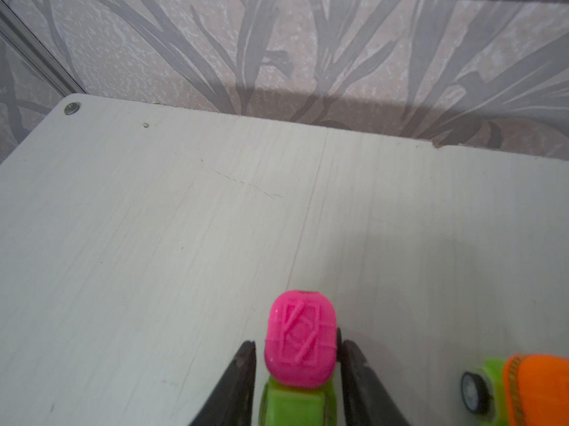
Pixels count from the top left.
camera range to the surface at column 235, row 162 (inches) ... 6.6
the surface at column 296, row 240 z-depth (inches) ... 5.3
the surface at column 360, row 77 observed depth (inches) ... 13.2
